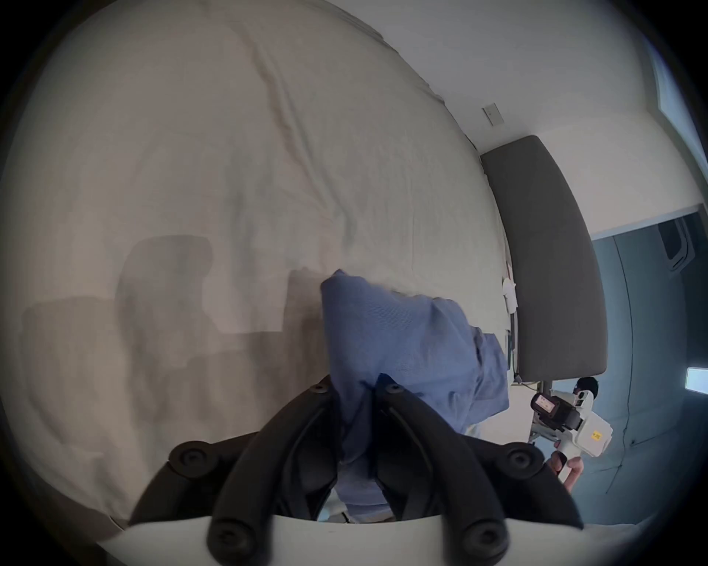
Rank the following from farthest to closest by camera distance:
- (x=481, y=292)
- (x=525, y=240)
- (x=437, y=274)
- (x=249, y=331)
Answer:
(x=525, y=240), (x=481, y=292), (x=437, y=274), (x=249, y=331)

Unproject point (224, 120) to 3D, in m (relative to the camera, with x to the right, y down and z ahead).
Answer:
(-0.087, -0.110, 0.094)

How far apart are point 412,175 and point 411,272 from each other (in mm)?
147

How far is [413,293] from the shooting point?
20.2 centimetres

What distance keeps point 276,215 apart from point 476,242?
1.508ft

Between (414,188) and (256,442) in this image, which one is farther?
(414,188)

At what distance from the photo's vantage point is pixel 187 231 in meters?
0.080

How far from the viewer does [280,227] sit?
0.383 feet

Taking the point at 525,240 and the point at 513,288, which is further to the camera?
the point at 525,240

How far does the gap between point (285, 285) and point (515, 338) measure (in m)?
1.020

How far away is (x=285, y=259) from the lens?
117mm

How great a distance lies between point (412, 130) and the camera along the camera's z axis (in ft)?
1.014

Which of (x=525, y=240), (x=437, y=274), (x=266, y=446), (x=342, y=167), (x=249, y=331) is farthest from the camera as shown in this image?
(x=525, y=240)

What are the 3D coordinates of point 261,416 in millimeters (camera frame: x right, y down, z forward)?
(-49, 70, 90)

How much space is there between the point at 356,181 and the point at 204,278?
0.144 metres

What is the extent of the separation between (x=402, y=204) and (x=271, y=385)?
0.689 feet

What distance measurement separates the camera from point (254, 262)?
10.4cm

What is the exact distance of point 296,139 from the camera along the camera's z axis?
0.133m

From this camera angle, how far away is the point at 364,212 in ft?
0.562

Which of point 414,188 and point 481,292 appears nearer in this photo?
point 414,188

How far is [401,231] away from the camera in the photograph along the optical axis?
0.205 meters

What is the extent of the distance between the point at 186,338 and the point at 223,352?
2.0cm

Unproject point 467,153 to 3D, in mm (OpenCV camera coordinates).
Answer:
(528, -607, 765)
